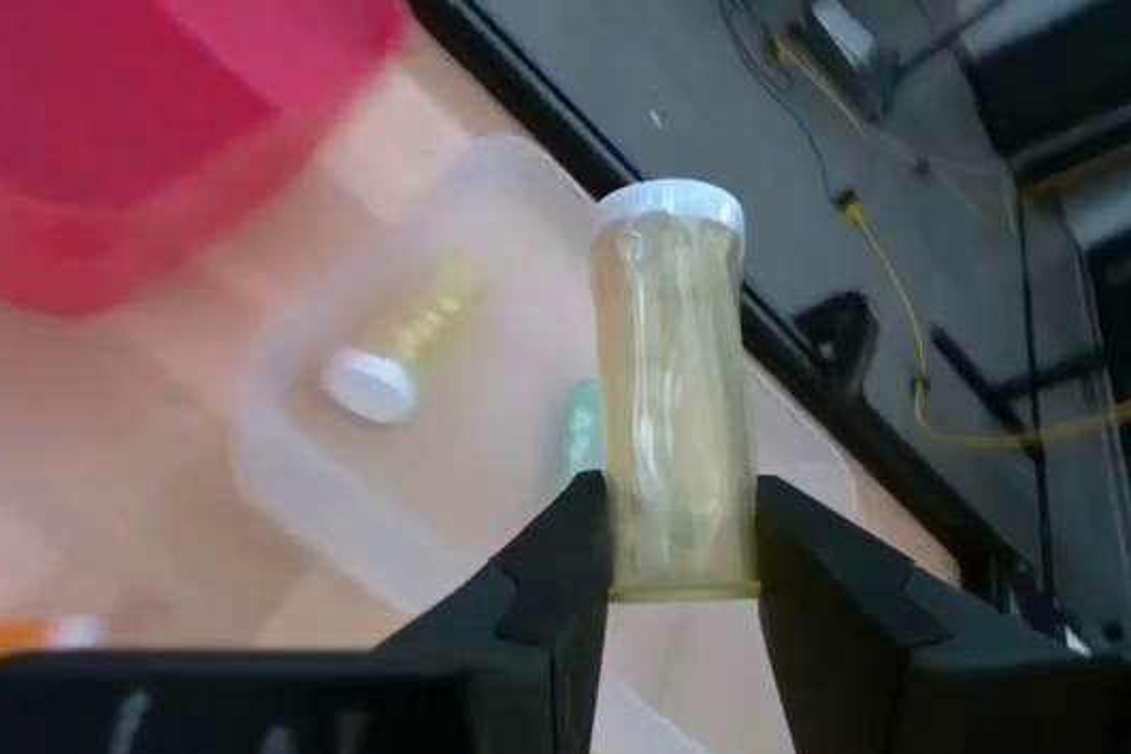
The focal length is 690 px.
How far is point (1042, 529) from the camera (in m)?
3.00
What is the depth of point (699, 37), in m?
2.54
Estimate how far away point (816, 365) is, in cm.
39.7
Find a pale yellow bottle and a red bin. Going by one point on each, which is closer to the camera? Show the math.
Pale yellow bottle: at (676, 384), depth ≈ 11.6 cm
Red bin: at (135, 128), depth ≈ 21.7 cm
Depths: 11.6 < 21.7
Answer: pale yellow bottle
